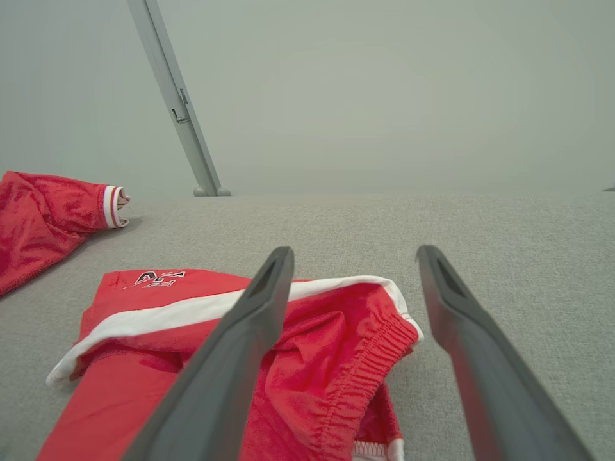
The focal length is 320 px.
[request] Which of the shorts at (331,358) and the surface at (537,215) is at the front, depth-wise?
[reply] The shorts at (331,358).
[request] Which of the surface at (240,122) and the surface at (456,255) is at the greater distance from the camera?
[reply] The surface at (240,122).
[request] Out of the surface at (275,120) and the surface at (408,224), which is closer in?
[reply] The surface at (408,224).
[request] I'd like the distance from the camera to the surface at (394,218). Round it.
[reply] 0.37 metres.
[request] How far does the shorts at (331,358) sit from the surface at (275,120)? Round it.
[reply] 0.63 metres.
